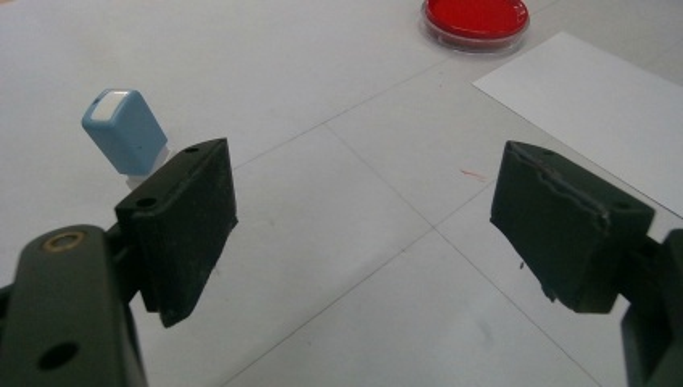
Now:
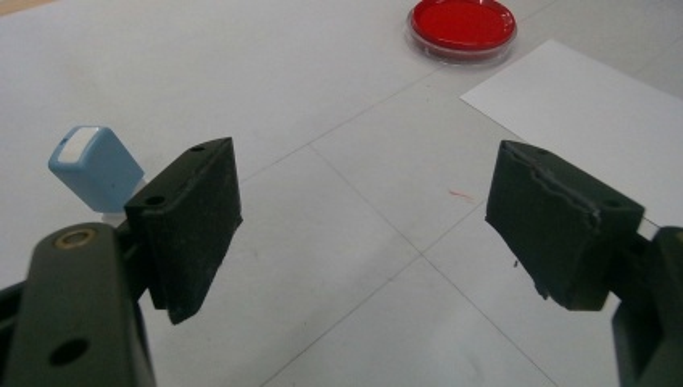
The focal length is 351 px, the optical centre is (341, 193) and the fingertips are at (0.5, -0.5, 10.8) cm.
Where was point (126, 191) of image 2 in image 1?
[150, 154]
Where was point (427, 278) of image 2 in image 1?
[439, 250]
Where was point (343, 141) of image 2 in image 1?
[358, 121]
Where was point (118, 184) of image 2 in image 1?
[144, 147]
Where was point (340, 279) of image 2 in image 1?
[354, 249]
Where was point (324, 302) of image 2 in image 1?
[338, 269]
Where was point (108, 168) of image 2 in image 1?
[136, 131]
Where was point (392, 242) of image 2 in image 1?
[405, 216]
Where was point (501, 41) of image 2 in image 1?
[514, 30]
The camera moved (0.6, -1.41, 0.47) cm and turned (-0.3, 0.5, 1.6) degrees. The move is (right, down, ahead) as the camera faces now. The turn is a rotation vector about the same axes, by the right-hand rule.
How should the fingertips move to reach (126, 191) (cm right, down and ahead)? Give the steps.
In image 1: (150, 154)
Lens distortion: small
Corrected for the turn = (150, 154) rotated by (0.3, -0.5, -1.6) degrees = (145, 157)
Parallax in y = 157 - 191 = -34 px
Pixels from centre = 157 - 193 = -36 px
Depth = (focal length * move down - pixels from centre * move ahead) / parallax = (351 * (-1.41) - (-36) * 0.47) / (-34) = (-494.91 - (-16.92)) / (-34) = -477.99 / (-34) = 14.1 cm
Right of the camera = (x - centre x) * depth / focal length = (126 - 341) * 14.1 / 351 = -8.6 cm
Down from the camera = (y - centre y) * depth / focal length = (191 - 193) * 14.1 / 351 = -0.1 cm
From the fingertips = (right, down, depth) - fingertips = (-8.6, -0.1, 14.1) - (0.5, -0.5, 10.8) = (-9.1, 0.4, 3.3) cm
Between the fingers? no
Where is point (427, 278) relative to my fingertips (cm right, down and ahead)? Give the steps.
In image 1: (439, 250)
Lens distortion: small
Corrected for the turn = (439, 250) rotated by (0.3, -0.5, -1.6) degrees = (437, 245)
Parallax in y = 245 - 278 = -33 px
Pixels from centre = 245 - 193 = 52 px
Depth = (focal length * move down - pixels from centre * move ahead) / parallax = (351 * (-1.41) - 52 * 0.47) / (-33) = (-494.91 - 24.44) / (-33) = -519.35 / (-33) = 15.7 cm
Right of the camera = (x - centre x) * depth / focal length = (427 - 341) * 15.7 / 351 = 3.8 cm
Down from the camera = (y - centre y) * depth / focal length = (278 - 193) * 15.7 / 351 = 3.8 cm
From the fingertips = (right, down, depth) - fingertips = (3.8, 3.8, 15.7) - (0.5, -0.5, 10.8) = (3.3, 4.3, 4.9) cm
Between the fingers? no
